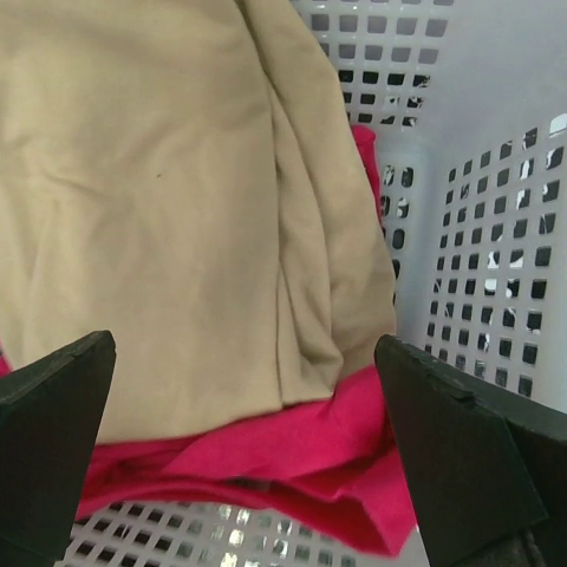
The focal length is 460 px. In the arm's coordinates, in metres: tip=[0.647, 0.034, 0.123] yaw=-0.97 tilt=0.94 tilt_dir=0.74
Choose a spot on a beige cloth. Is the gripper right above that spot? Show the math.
Beige cloth: at (143, 164)
Going straight down, the gripper lands at: (268, 339)
Offset right in the image ≈ -0.054 m
Offset up in the image ≈ 0.075 m
Image right, in the arm's axes = (cos(yaw), sin(yaw)) = (cos(-0.97), sin(-0.97)) = (0.565, -0.825)
Image up, in the arm's axes = (-sin(yaw), cos(yaw)) = (0.825, 0.565)
Move = offset right * image right + offset up * image up = -0.054 * (0.565, -0.825) + 0.075 * (0.825, 0.565) = (0.031, 0.087) m
Goal = tip + move = (0.647, 0.034) + (0.031, 0.087) = (0.678, 0.121) m
Length of the move = sqrt(0.031^2 + 0.087^2) = 0.092 m
Lined up (within 0.02 m)? 0.092 >= 0.02, so no
